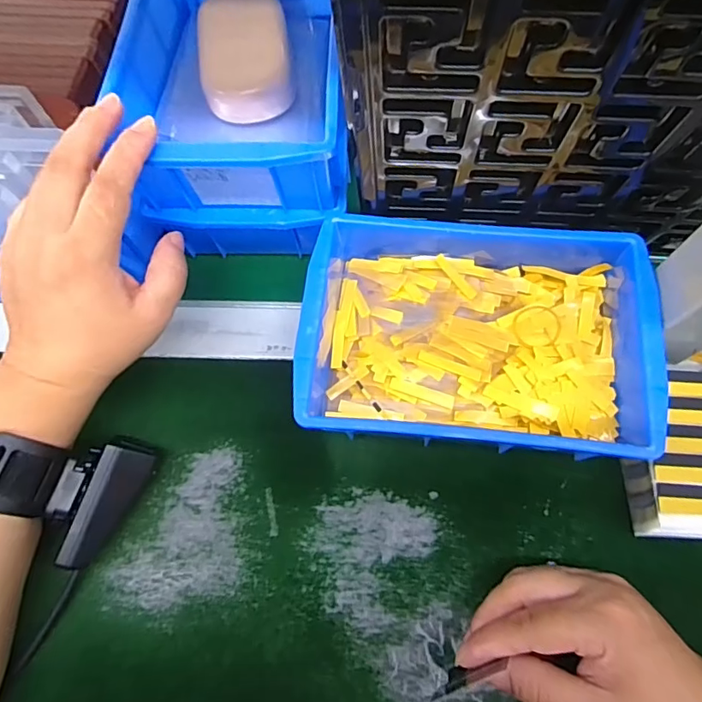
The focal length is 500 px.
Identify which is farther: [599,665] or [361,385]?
[361,385]

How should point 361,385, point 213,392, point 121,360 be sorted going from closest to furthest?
point 121,360
point 361,385
point 213,392

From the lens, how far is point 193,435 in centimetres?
33.8

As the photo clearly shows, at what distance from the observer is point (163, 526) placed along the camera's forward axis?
0.320 meters

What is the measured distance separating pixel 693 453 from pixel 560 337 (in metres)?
0.104

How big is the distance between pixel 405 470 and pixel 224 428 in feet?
0.398

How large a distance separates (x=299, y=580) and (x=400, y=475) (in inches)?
3.31

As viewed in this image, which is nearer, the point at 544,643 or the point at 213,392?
the point at 544,643

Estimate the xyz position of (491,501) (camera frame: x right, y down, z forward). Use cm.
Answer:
(8.8, 9.2, 30.9)

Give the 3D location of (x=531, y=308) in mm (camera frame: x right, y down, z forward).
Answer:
(115, -27, 311)

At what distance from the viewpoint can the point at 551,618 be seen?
0.767 feet

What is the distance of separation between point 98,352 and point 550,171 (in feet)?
0.822

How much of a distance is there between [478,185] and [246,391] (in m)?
0.199

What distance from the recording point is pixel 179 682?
0.955 ft

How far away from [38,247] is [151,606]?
0.207 meters

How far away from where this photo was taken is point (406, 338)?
1.017 feet

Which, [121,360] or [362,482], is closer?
[121,360]

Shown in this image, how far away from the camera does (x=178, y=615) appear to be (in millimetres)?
304

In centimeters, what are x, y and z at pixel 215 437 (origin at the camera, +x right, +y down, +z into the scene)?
(-8.7, 5.6, 33.8)

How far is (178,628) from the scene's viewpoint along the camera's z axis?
0.301 m

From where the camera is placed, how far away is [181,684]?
0.953 ft

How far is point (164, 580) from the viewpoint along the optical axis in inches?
12.23

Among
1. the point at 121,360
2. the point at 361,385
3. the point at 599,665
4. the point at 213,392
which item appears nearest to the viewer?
the point at 599,665
